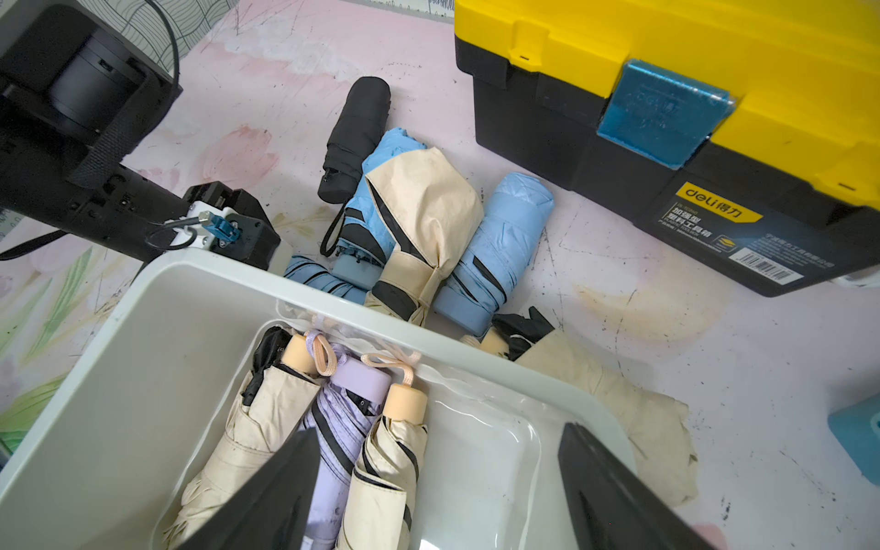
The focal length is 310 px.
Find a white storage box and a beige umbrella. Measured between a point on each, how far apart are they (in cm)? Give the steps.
White storage box: at (123, 436), depth ≈ 20.3 cm
Beige umbrella: at (380, 508), depth ≈ 19.9 cm
Gap in the image plane ≈ 17.5 cm
Depth gap = 20.3 − 19.9 = 0.4 cm
Straight-line distance = √(gap in the image plane² + depth gap²) = √(17.5² + 0.4²) = 17.5 cm
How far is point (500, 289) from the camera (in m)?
0.286
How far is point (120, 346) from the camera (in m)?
0.185
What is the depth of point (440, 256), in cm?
26.6
